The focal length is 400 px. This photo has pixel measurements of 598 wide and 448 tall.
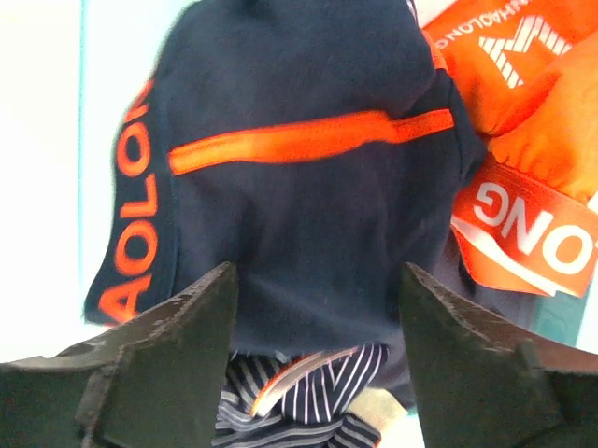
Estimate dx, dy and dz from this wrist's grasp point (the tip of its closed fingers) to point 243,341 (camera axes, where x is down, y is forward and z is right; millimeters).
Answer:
(26, 1, -27)

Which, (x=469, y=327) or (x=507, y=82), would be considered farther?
(x=507, y=82)

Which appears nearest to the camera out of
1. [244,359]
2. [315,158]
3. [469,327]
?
[469,327]

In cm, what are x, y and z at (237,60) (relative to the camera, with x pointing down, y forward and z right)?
(-5.3, 13.2, -2.0)

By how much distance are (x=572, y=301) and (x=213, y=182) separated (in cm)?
17.4

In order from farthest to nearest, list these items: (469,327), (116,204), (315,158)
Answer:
(116,204) > (315,158) > (469,327)

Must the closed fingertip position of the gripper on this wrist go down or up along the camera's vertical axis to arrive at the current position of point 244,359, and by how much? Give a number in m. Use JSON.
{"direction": "down", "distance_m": 0.046}

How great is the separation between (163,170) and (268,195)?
45 millimetres

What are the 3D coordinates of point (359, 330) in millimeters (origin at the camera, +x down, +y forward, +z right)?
(39, 147, 22)

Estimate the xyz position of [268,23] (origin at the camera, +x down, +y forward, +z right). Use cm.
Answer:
(-6.5, 13.1, -1.0)

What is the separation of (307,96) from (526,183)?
84 millimetres

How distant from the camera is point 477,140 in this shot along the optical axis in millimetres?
143

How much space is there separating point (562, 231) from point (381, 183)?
6.8cm

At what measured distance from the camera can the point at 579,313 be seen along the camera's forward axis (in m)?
0.181

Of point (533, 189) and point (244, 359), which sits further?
point (244, 359)

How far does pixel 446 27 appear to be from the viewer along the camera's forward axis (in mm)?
151

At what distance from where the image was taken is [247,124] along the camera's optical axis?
13.4cm

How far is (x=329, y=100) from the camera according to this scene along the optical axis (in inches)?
5.17

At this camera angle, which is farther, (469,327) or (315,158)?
(315,158)

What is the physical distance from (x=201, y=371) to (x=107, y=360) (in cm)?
3.9

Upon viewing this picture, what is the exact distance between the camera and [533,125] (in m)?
0.135

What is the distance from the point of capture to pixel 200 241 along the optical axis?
0.481 feet

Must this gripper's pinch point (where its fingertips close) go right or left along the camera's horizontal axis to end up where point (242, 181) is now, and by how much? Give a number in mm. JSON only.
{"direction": "left", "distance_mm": 26}

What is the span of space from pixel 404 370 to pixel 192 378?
18.2 centimetres

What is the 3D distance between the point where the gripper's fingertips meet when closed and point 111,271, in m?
0.077

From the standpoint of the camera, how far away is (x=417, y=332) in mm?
115

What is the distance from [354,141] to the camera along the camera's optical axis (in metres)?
0.134
